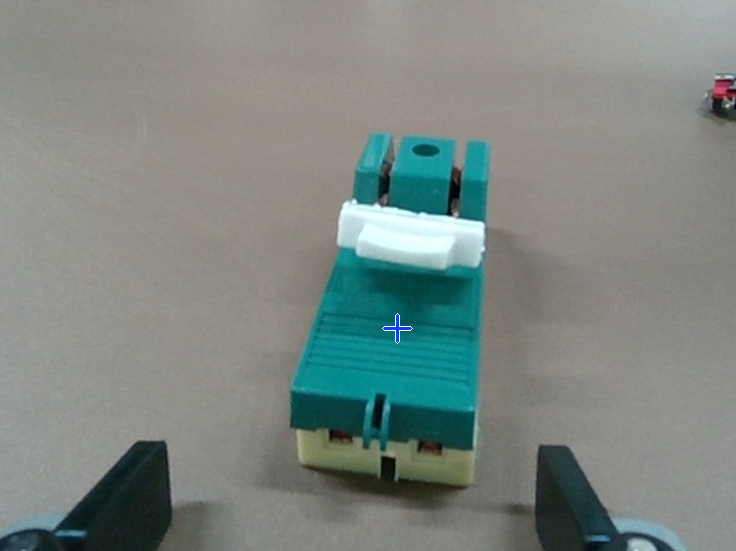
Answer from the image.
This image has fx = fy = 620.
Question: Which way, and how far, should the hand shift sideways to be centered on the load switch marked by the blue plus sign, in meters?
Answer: 0.011 m right.

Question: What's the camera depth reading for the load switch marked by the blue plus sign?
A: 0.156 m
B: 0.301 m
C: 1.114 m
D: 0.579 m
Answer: A: 0.156 m

